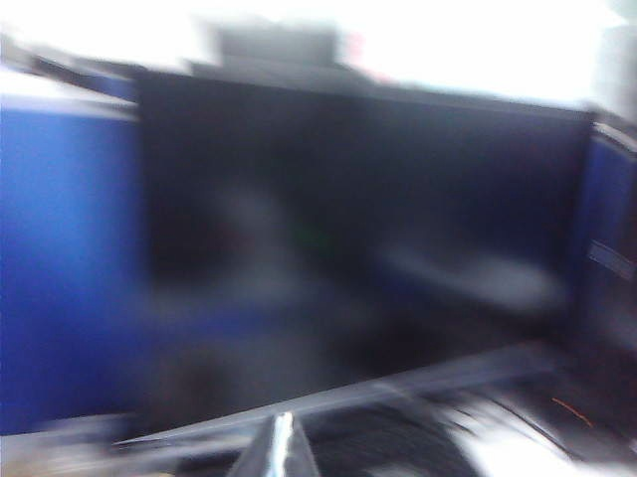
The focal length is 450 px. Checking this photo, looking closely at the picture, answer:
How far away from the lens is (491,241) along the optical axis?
0.570 m

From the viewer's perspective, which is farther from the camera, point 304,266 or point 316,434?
point 316,434

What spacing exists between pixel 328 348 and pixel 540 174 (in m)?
0.342

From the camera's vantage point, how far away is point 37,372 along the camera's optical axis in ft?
1.833

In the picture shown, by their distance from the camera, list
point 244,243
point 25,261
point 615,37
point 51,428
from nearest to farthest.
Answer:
1. point 244,243
2. point 25,261
3. point 51,428
4. point 615,37

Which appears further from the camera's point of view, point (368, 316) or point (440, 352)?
point (440, 352)

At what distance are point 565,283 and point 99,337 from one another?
2.117ft

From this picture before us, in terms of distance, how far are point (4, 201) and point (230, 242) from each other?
26.4 centimetres

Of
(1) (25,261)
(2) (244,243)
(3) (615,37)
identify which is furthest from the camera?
(3) (615,37)

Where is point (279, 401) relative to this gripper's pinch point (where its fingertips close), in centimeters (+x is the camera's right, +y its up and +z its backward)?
(-4.4, -14.5, -41.4)

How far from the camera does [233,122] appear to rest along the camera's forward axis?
1.275 feet

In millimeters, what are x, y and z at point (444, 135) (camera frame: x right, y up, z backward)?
(127, 113, -489)

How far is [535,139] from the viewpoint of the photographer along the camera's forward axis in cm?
54.9

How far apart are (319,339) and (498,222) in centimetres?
26.5

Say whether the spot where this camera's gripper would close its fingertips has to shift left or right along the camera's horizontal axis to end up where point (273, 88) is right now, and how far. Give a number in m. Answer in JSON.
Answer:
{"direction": "left", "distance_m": 0.038}

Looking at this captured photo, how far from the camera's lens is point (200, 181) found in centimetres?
39.3

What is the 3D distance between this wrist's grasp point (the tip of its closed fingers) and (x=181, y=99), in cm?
32.8

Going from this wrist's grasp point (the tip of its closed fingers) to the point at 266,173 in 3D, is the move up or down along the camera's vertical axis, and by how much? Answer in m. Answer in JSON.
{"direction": "up", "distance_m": 0.099}

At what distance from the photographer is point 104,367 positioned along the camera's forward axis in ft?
1.933

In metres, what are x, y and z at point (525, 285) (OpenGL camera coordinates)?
(0.273, -0.064, -0.625)

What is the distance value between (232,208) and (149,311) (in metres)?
0.120

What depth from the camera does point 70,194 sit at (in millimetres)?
505

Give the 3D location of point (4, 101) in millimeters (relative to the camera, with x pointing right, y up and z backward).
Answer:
(-330, 141, -462)

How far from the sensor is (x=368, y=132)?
0.448m

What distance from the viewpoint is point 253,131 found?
0.398 m

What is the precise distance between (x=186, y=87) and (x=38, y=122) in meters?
0.218
